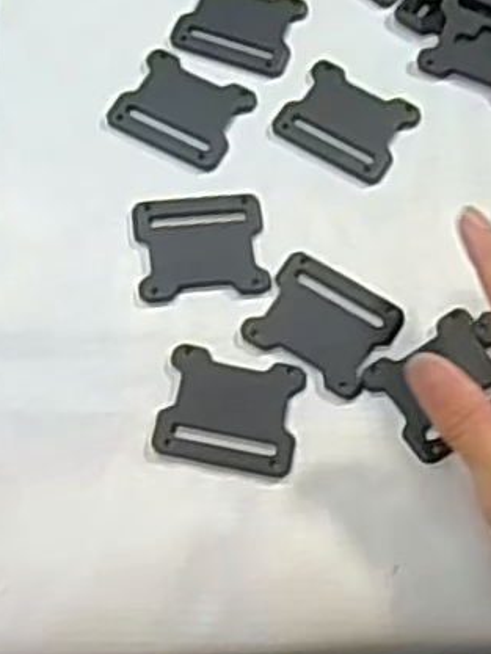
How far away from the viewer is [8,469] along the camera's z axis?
366 mm

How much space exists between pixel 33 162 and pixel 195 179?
6.7 centimetres

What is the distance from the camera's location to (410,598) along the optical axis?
35.2cm

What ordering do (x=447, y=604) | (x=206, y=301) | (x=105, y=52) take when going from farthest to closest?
(x=105, y=52), (x=206, y=301), (x=447, y=604)

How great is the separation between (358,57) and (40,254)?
166 mm

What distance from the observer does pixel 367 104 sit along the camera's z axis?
438mm

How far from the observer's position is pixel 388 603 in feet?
1.15

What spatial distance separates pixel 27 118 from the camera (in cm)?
42.6

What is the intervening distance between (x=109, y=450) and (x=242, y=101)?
16.3 cm

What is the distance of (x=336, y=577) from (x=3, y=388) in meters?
0.14

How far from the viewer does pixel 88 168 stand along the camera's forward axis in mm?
418

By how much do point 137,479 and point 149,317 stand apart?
0.210ft

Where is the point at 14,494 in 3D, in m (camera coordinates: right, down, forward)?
(-0.083, 0.060, 0.362)

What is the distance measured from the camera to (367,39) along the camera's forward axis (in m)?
0.45

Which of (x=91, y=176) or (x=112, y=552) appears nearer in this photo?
(x=112, y=552)

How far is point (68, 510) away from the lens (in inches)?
14.19

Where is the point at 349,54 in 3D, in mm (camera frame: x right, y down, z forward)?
(45, -120, 448)

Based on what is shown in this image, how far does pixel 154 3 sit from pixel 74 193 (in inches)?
4.07

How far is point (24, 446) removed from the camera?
14.56 inches

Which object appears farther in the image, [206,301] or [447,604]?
[206,301]

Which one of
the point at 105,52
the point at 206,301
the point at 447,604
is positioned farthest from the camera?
the point at 105,52

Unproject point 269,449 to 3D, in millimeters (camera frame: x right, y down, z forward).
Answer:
(9, 45, 372)
